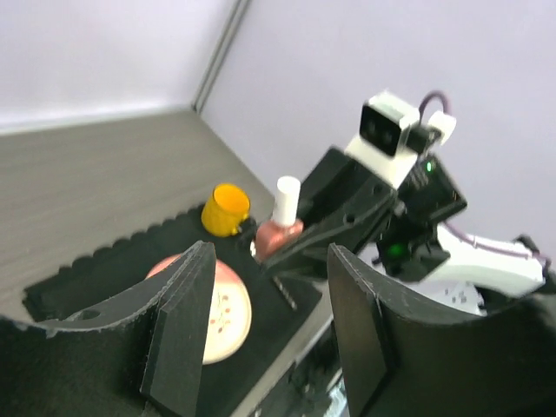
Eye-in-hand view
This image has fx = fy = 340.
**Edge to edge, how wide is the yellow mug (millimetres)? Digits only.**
85

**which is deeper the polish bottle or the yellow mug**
yellow mug

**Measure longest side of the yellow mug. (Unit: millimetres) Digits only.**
119

